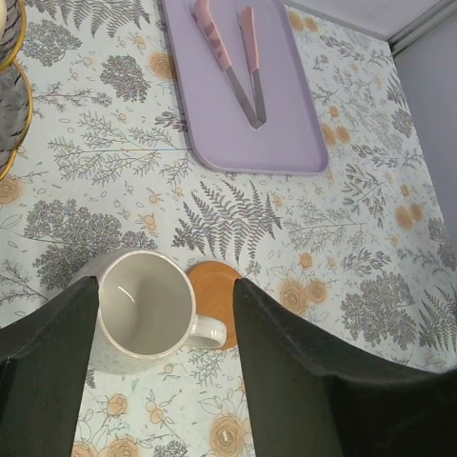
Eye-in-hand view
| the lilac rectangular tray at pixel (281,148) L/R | right |
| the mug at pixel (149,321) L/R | left |
